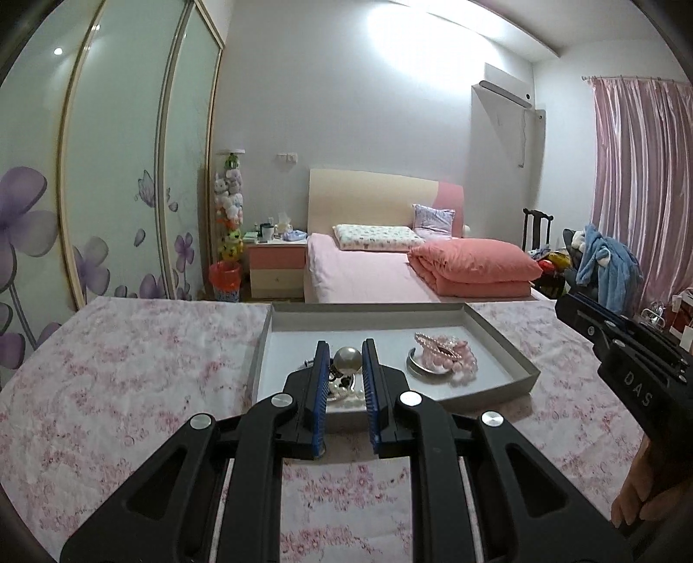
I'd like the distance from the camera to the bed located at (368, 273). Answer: About 152.2 cm
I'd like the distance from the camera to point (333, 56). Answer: About 175.0 cm
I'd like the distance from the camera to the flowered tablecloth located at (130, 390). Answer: About 21.3 cm
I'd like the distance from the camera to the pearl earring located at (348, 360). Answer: About 12.0 cm
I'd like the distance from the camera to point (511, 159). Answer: About 238.0 cm
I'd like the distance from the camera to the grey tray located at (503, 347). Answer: About 32.8 cm
